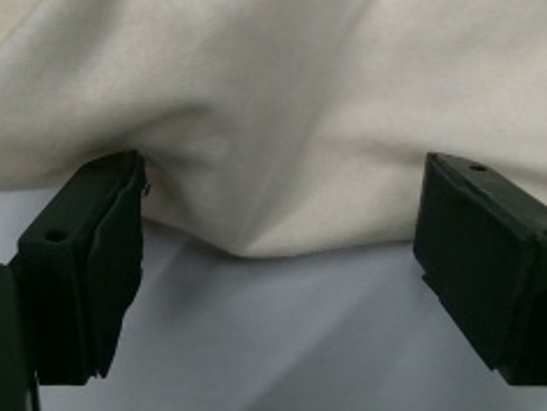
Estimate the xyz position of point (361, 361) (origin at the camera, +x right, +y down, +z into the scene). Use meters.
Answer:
(0.018, 0.032, 0.106)

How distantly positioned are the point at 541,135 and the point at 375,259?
4.1 centimetres

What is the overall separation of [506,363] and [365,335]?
0.038 meters

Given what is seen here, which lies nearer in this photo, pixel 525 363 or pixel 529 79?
pixel 525 363

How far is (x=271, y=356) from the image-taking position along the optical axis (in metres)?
0.107

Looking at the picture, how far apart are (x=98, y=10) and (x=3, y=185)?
3.7 centimetres

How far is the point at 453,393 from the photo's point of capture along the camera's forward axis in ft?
0.340

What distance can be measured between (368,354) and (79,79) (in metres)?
0.077

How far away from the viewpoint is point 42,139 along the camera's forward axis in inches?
3.17

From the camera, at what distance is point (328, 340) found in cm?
10.7

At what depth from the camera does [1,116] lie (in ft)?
0.253

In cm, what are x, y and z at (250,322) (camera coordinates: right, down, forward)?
(-0.5, 2.5, 10.9)

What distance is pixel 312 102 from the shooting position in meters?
0.100

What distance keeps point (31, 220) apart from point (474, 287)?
9.7cm

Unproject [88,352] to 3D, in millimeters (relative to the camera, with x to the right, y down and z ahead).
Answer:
(-25, 20, 67)

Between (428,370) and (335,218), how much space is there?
0.037 meters

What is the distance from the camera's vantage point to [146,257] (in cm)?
11.4

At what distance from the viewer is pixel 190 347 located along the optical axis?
108mm

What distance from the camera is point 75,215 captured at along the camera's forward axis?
69mm

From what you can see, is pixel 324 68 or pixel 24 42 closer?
pixel 24 42
